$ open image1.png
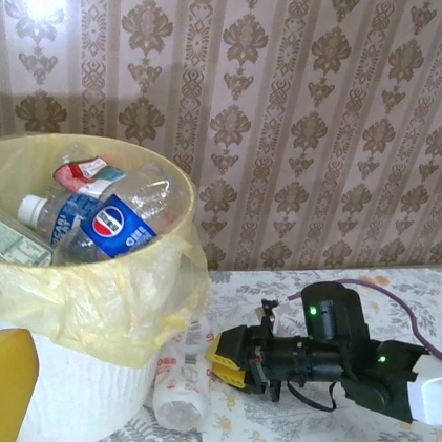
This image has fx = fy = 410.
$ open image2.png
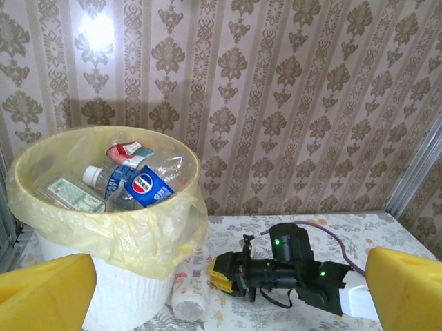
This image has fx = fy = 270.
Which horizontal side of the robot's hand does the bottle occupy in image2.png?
left

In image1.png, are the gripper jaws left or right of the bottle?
right

